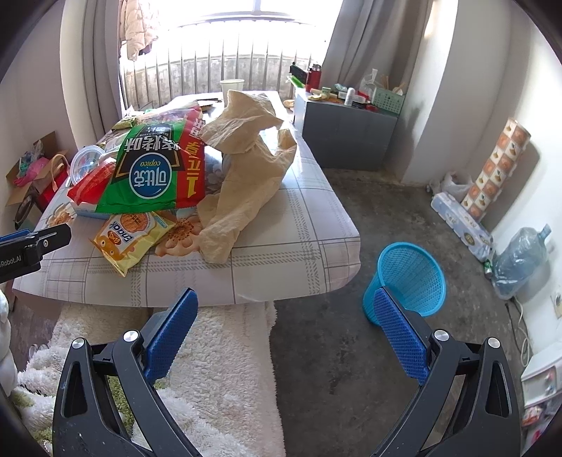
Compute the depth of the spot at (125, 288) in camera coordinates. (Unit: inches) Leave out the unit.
7

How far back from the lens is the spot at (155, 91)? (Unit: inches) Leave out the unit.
65

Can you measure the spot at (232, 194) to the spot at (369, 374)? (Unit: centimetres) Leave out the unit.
65

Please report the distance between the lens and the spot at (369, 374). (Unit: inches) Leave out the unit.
21

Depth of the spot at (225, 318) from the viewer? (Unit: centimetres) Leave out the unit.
20

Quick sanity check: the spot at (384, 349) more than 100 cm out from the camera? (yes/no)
no

